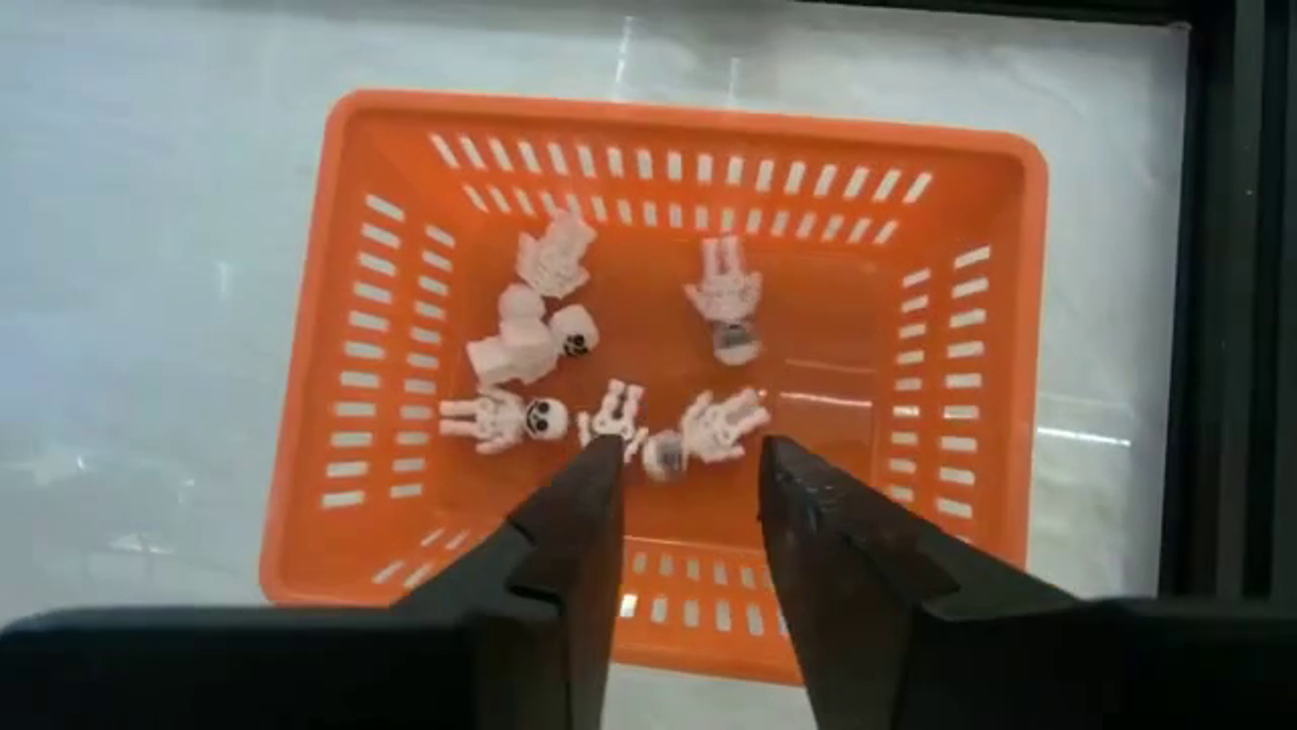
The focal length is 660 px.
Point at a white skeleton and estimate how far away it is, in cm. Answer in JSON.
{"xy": [501, 418], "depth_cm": 18.0}
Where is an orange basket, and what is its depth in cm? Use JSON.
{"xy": [884, 213], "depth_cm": 16.2}
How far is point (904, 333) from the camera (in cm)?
17.7
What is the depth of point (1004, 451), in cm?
13.0
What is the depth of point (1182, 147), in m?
0.185
